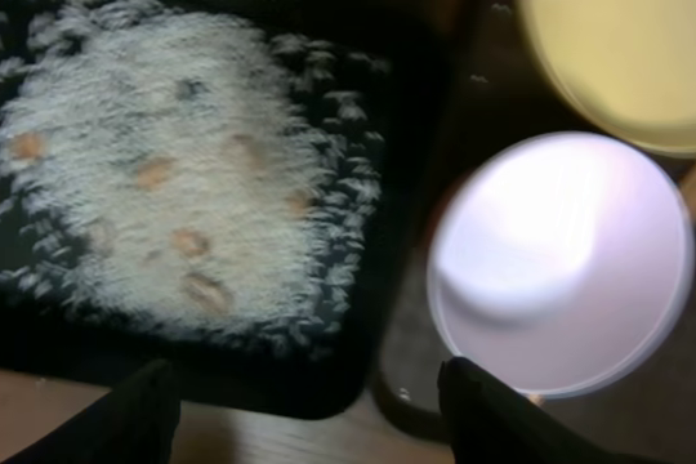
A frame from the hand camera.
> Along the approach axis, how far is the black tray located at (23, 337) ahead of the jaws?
0.089 m
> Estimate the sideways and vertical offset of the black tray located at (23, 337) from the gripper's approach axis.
left by 0.138 m; down by 0.063 m
